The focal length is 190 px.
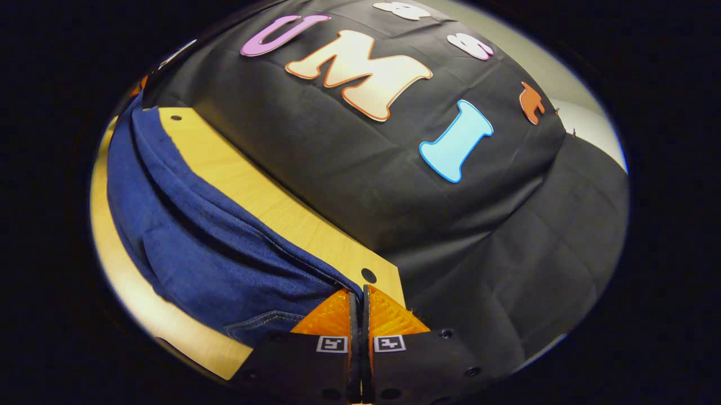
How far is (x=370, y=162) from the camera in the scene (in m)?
0.441

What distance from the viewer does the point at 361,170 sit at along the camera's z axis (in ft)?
1.483

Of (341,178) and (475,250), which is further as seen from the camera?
(475,250)

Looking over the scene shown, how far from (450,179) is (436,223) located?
0.182 metres

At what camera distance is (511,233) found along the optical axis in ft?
1.851

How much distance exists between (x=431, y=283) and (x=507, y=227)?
0.452 meters

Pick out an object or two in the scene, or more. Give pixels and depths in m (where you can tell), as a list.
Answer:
- jeans (208, 264)
- black cloth wall (450, 225): 0.575 m

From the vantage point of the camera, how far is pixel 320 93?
13.58 inches

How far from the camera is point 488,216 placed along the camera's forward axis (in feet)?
1.847

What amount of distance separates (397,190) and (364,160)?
0.132m

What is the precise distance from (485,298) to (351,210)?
0.696 meters

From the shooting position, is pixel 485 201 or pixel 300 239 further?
pixel 485 201

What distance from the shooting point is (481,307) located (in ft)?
1.687

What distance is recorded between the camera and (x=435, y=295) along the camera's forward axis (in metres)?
0.686

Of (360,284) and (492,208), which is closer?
(360,284)

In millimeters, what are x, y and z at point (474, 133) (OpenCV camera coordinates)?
(312, -232, 389)

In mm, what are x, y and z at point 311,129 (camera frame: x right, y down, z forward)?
(-123, -215, 394)

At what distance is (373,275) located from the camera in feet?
1.681
